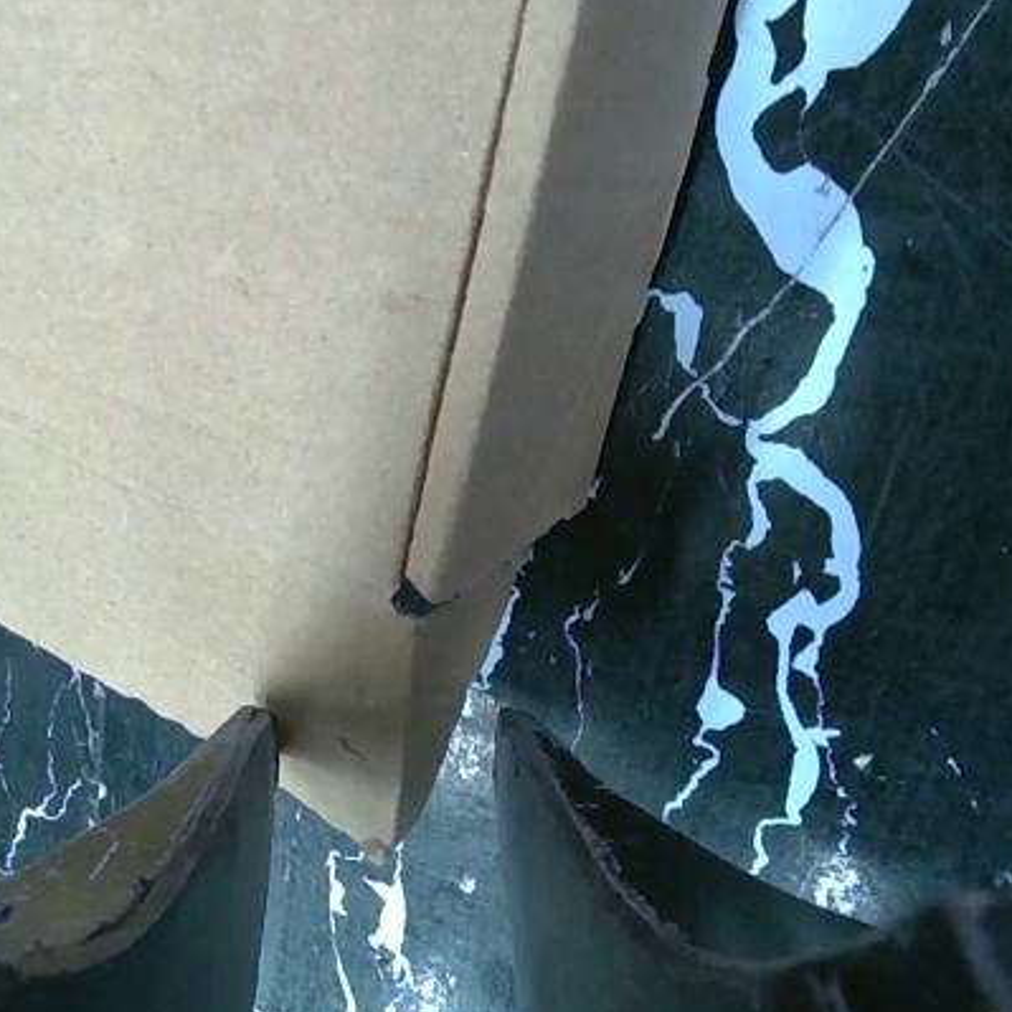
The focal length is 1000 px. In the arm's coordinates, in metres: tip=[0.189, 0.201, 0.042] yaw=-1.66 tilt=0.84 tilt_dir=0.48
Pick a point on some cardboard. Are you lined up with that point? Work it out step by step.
Cardboard: pixel (191, 320)
Going straight down, the gripper lands at: (388, 738)
Gap right in the image ≈ -0.013 m
Gap up in the image ≈ 0.059 m
Image right, in the arm's axes = (cos(yaw), sin(yaw)) = (cos(-1.66), sin(-1.66)) = (-0.089, -0.996)
Image up, in the arm's axes = (-sin(yaw), cos(yaw)) = (0.996, -0.089)
Move = gap right × image right + gap up × image up = -0.013 × (-0.089, -0.996) + 0.059 × (0.996, -0.089) = (0.060, 0.008) m
Goal = tip + move = (0.189, 0.201) + (0.060, 0.008) = (0.249, 0.209) m
Length of the move = √(0.060² + 0.008²) = 0.061 m
Lined up (within 0.02 m)? 0.061 ≥ 0.02, so no
